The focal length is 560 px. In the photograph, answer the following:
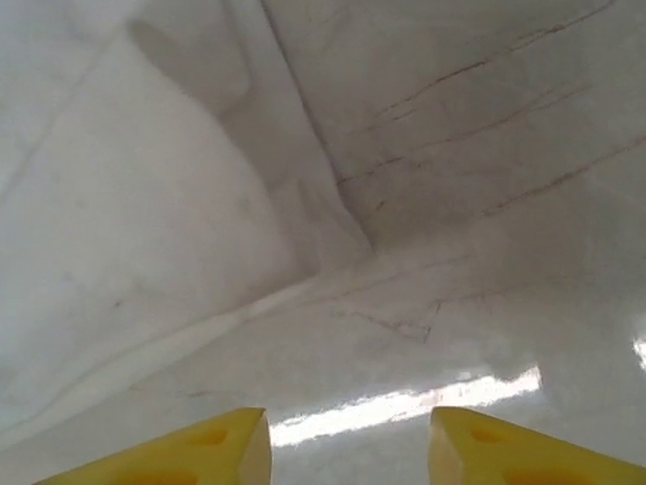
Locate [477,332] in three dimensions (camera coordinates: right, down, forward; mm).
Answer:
(32, 19, 115)

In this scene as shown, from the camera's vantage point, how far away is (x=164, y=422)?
14.8 cm

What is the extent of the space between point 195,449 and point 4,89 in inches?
3.97

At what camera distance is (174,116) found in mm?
120

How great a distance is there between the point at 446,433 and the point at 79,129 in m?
0.103

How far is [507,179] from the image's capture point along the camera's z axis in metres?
0.104

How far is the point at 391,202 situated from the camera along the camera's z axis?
11.2 cm

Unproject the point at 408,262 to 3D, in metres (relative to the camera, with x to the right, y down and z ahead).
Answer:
(0.018, 0.004, 0.115)

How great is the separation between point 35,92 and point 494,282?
4.36 inches

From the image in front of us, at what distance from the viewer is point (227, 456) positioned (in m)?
0.074

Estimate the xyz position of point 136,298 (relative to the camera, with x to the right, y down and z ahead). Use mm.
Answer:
(-46, 14, 138)

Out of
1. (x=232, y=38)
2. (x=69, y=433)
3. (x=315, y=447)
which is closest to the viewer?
(x=232, y=38)

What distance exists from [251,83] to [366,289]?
49mm

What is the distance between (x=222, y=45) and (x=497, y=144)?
5.8cm

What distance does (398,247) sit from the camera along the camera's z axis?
0.376 feet

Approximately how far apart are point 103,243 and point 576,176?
0.107 metres

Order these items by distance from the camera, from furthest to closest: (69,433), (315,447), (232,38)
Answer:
(69,433) → (315,447) → (232,38)

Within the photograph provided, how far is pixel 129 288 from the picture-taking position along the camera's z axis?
13.8 centimetres

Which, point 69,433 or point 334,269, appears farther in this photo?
point 69,433

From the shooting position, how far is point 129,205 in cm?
13.0

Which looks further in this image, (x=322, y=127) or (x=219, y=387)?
(x=219, y=387)

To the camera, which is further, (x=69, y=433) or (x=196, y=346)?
(x=69, y=433)

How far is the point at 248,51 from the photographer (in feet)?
0.364
